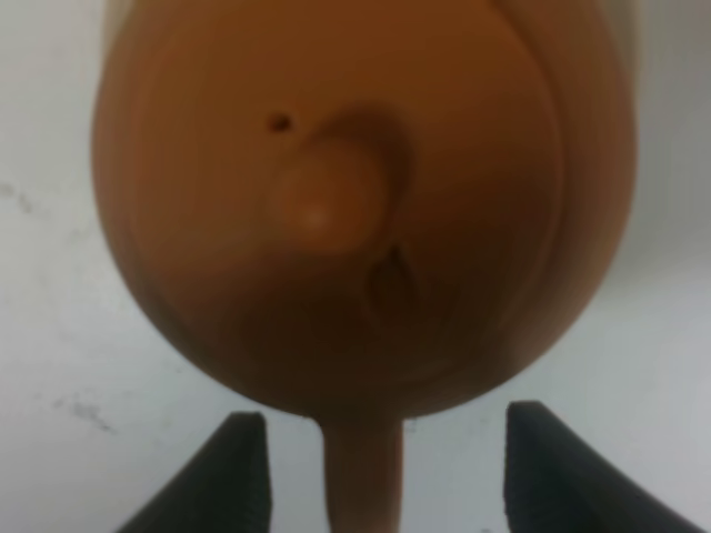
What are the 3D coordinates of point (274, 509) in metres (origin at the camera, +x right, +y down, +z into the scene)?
(-0.023, 0.068, 0.192)

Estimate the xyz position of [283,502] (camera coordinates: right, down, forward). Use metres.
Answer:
(-0.021, 0.066, 0.191)

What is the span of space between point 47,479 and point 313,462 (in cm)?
7.6

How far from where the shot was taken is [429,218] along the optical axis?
8.6 centimetres

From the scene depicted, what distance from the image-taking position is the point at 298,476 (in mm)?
187

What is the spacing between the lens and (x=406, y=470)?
185 millimetres

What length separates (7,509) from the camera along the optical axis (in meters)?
0.198

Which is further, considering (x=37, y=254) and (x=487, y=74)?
(x=37, y=254)

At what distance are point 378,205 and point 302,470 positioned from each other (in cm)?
12.3

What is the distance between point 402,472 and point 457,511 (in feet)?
0.063

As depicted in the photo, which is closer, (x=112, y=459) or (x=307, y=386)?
(x=307, y=386)

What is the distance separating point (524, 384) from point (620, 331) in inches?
1.05

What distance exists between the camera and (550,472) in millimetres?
100

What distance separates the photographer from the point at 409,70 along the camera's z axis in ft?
0.276

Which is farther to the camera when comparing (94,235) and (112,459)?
(112,459)

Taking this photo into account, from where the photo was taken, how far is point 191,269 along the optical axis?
0.298 ft

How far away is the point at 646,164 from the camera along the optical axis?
15.1cm

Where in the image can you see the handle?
[362,444]
